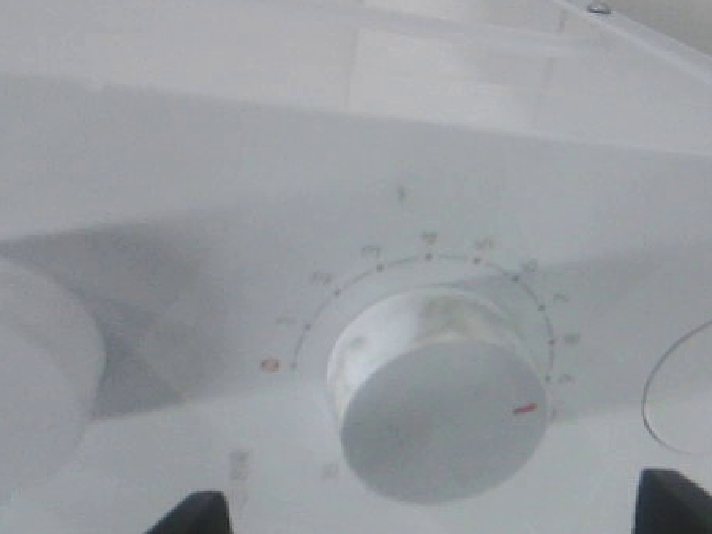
How far should the jaws open to grab the dial at (436, 384)?
1. 15.0 cm
2. 7.0 cm
3. 3.3 cm
3. 3.3 cm
So how far away from us is the dial at (436, 384) in this picture?
1. 32.0 cm
2. 12.5 cm
3. 51.3 cm
4. 20.0 cm
2. 12.5 cm
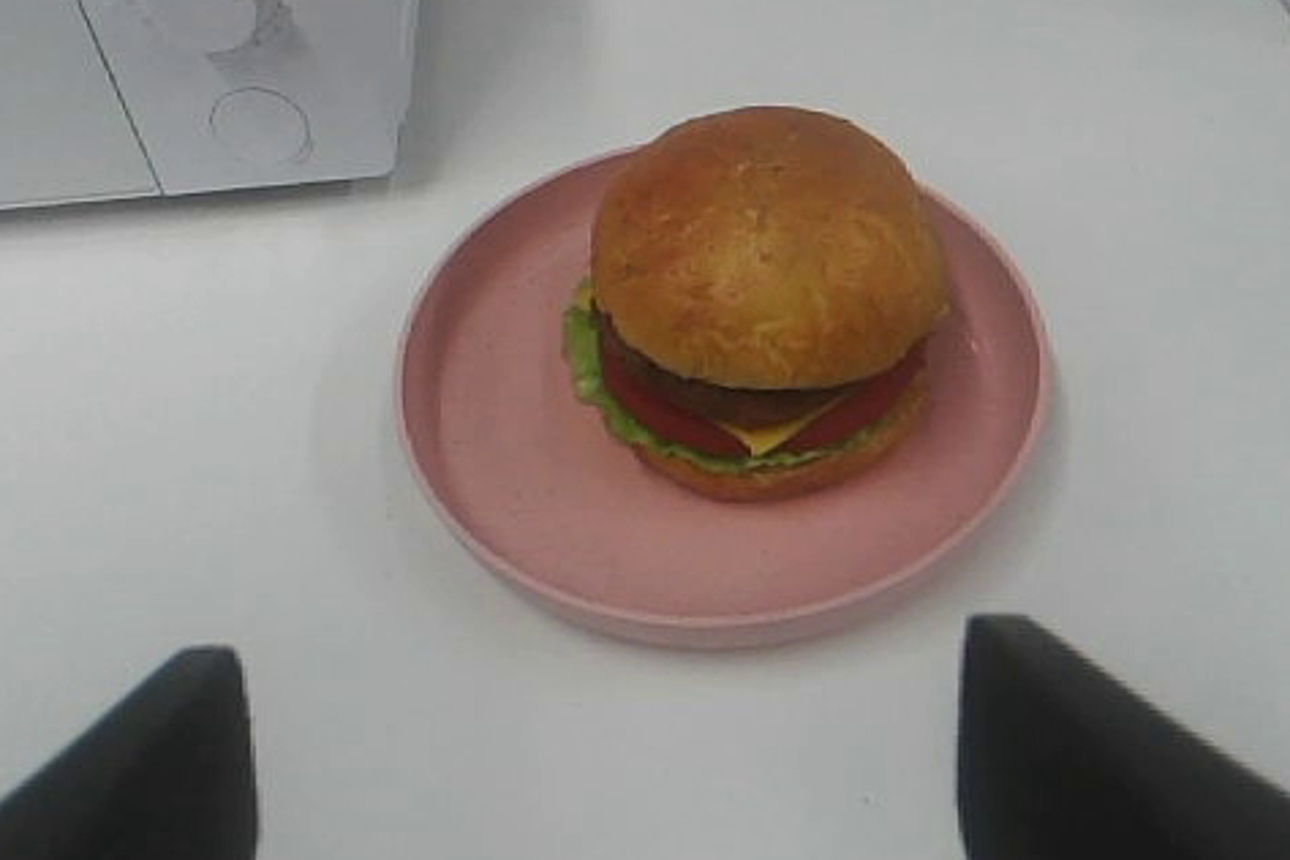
How far should the jaws open to grab the burger at (755, 311)?
1. 3.4 cm
2. 10.0 cm
3. 5.8 cm
4. 17.3 cm
2. 10.0 cm
So how far away from us is the pink plate at (610, 542) in this picture?
1. 42.0 cm
2. 72.0 cm
1. 42.0 cm
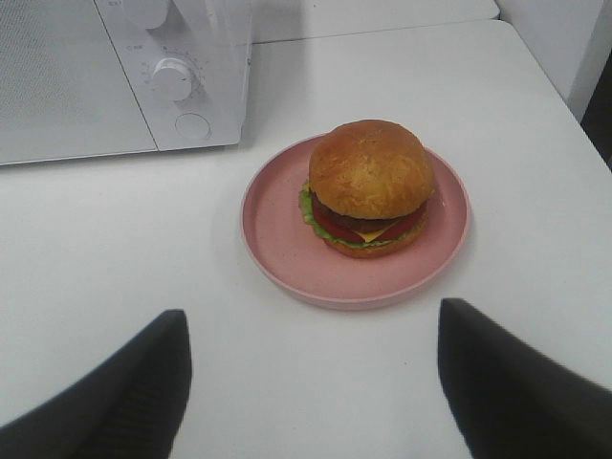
So how far away from us is the pink plate at (316, 273) in this picture?
1. 25.4 cm
2. 42.0 cm
2. 42.0 cm
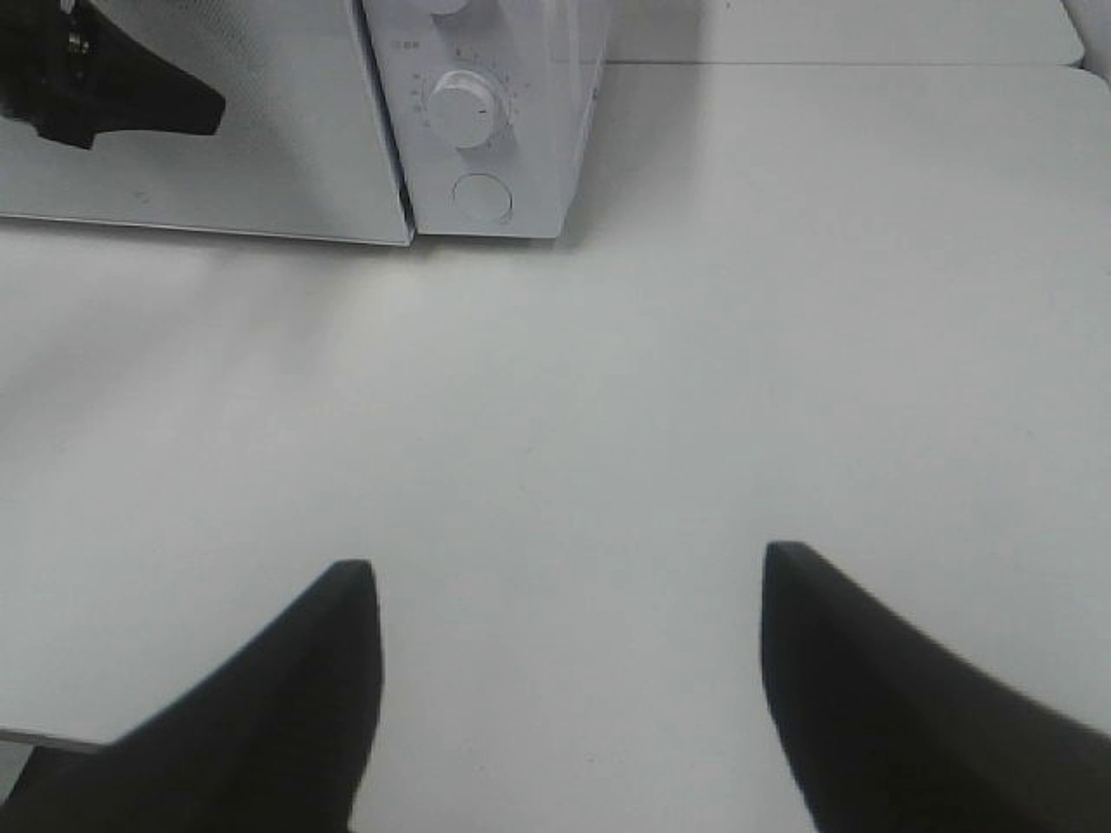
So how far away from us is the dial at (464, 99) in this picture?
1. 45.2 cm
2. 22.3 cm
1. 45.2 cm
